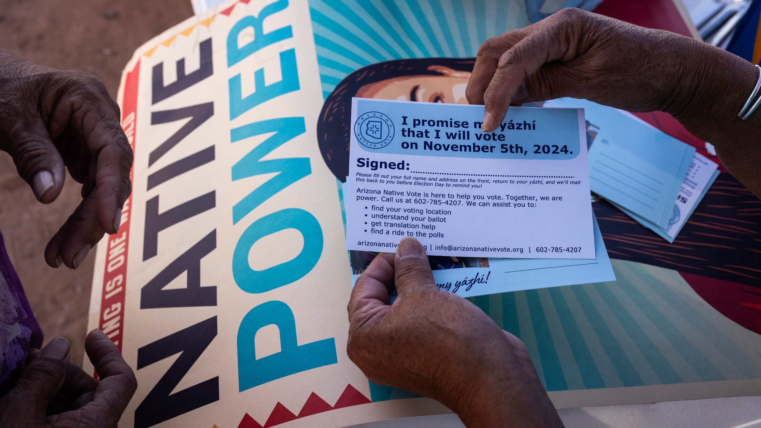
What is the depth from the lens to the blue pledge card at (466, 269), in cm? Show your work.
Opposite edges: (352, 283), (606, 250)
True size across the view: about 15.4 cm
Size in the image = sqrt((606 - 352)^2 + (283 - 250)^2) = 256 px
Focal length: about 530 px
Distance from the camera = focal length * true size / size in the image = 530 * 15.4 / 256 = 31.9 cm
